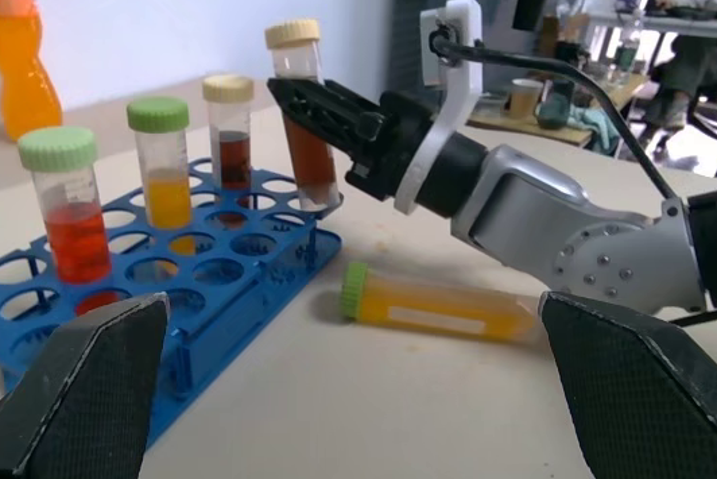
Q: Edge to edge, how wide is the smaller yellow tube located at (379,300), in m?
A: 0.029 meters.
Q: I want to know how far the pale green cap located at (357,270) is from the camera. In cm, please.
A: 32.0 centimeters.
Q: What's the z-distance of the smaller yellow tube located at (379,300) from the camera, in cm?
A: 31.8 centimeters.
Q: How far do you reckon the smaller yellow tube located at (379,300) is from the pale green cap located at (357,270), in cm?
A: 2.2 centimeters.
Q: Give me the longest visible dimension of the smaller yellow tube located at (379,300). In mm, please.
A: 115 millimeters.
